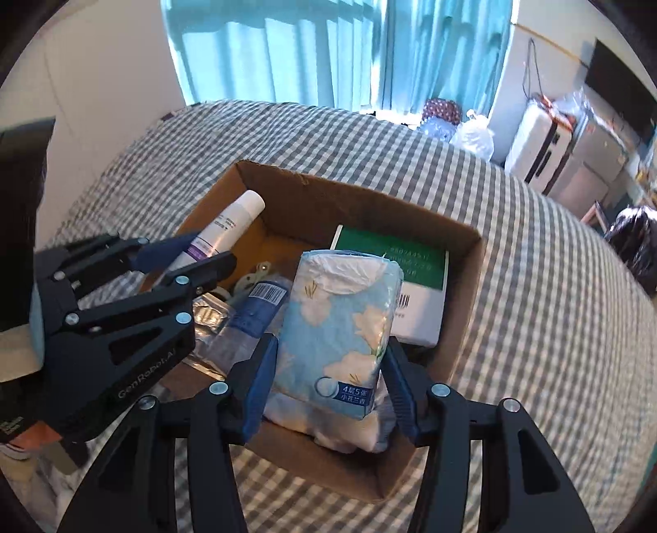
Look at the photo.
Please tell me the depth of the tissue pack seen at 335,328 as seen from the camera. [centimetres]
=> The camera sees the tissue pack seen at 335,328 at a depth of 10.7 cm.
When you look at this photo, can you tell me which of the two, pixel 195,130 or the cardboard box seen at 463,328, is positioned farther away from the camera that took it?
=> Between the cardboard box seen at 463,328 and pixel 195,130, the one that lies farther from the camera is pixel 195,130.
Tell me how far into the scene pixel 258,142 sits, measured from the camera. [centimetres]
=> The distance from the camera to pixel 258,142 comes out to 39.3 cm.
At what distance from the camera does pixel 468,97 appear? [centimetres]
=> Looking through the camera, pixel 468,97 is about 135.8 cm away.
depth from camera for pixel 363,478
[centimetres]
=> Pixel 363,478 lies at roughly 11.6 cm from the camera.
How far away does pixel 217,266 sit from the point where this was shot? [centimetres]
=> In camera coordinates, pixel 217,266 has a depth of 14.4 cm.
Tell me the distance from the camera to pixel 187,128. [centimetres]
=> Looking through the camera, pixel 187,128 is about 44.5 cm away.
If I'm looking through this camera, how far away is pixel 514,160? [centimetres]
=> Pixel 514,160 is at a depth of 118.3 cm.
